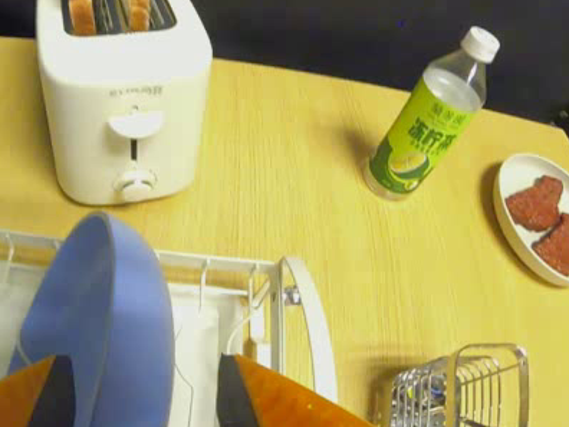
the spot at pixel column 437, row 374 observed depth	0.308 m.
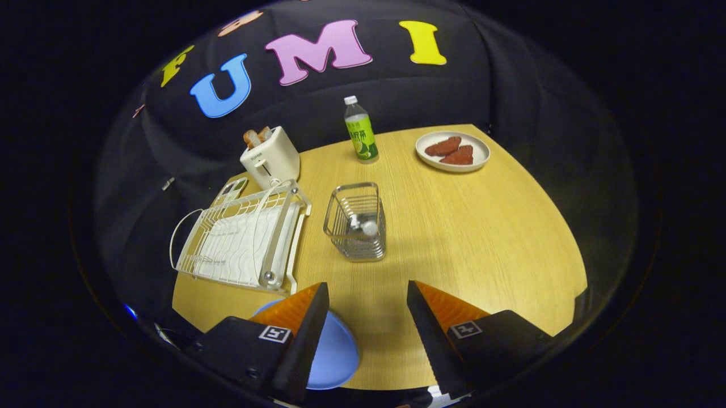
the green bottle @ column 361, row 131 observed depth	0.415 m.
